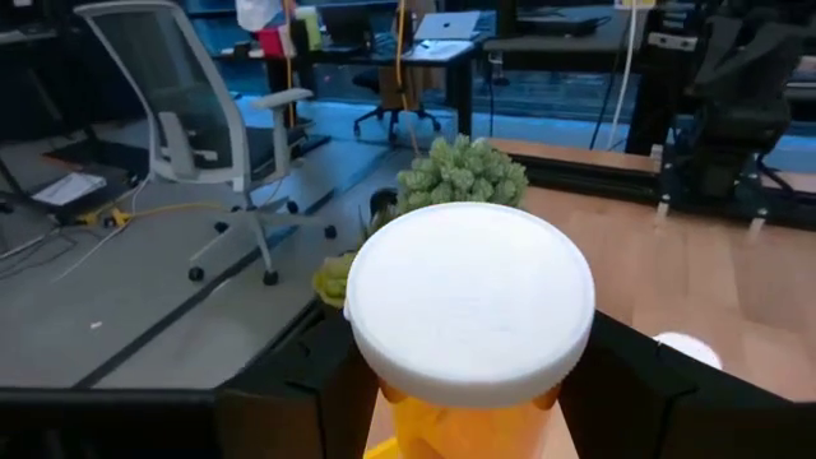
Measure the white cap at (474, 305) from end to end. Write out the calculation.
True size ≈ 4.1 cm
Edges: (347, 305), (593, 305)
Size in the image = 593 − 347 = 246 px
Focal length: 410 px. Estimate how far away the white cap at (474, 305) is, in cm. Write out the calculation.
Distance = focal length × true size ÷ size in the image = 410 × 4.1 ÷ 246 = 6.8 cm
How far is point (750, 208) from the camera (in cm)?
52.0
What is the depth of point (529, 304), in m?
0.067
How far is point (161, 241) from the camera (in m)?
2.199
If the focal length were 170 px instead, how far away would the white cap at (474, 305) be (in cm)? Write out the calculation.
Distance = focal length × true size ÷ size in the image = 170 × 4.1 ÷ 246 = 2.8 cm
